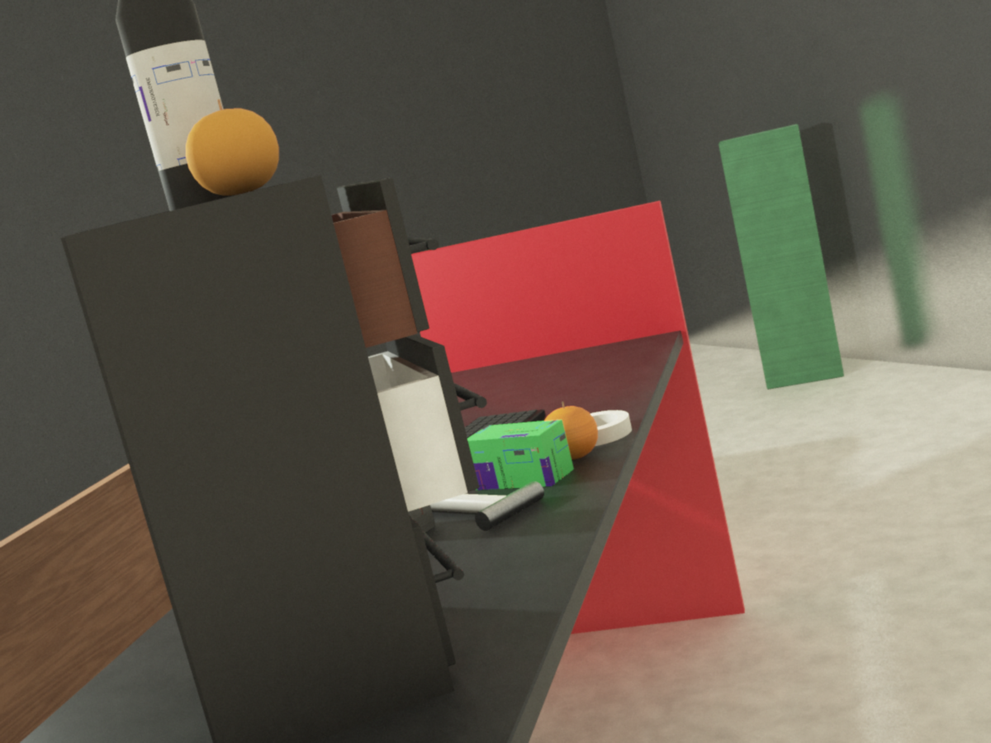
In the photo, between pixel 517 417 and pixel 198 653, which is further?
pixel 517 417

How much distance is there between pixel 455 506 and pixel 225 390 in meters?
0.670

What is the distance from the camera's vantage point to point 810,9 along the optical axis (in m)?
4.355

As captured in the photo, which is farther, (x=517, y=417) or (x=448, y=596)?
(x=517, y=417)

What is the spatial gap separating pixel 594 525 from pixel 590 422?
1.004 ft

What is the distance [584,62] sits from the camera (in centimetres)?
545.5

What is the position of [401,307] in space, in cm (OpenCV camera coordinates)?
(-8.5, -5.8, 111.3)

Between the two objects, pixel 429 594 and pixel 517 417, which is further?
pixel 517 417

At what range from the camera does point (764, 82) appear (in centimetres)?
468.8

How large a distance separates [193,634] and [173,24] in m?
0.561

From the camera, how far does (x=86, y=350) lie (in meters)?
4.636

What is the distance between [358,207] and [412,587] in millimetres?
377

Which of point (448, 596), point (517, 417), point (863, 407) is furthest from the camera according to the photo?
point (863, 407)

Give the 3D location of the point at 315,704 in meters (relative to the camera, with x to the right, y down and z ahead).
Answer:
(-0.162, 0.300, 1.109)

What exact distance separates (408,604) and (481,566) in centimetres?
34.1

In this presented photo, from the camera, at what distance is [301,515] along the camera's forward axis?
1.085 meters

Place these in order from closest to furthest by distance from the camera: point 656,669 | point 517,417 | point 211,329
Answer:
1. point 211,329
2. point 517,417
3. point 656,669

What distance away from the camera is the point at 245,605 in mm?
1080

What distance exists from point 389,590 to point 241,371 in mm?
241

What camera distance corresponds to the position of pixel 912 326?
4.361 metres

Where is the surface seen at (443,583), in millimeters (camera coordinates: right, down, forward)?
(-61, 246, 1434)

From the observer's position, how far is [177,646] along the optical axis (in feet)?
4.705

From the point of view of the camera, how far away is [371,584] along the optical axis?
1.111m
